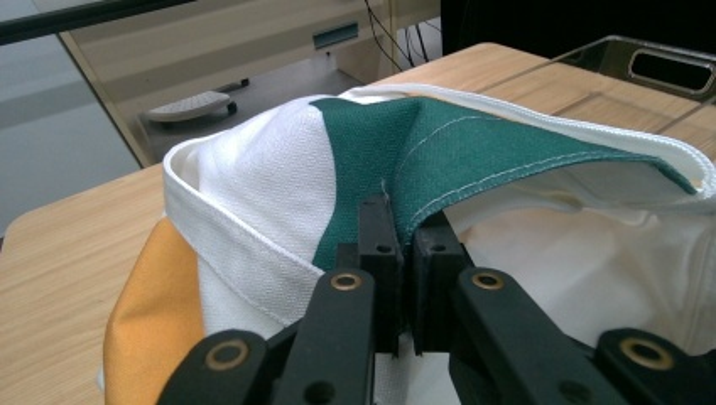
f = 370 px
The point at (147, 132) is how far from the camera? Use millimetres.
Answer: around 1908mm
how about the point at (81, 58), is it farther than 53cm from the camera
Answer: yep
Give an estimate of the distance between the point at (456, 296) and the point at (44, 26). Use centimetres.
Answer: around 115.7cm
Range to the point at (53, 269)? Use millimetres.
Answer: around 371mm
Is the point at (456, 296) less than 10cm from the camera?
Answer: yep
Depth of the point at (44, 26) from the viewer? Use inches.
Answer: around 33.3in
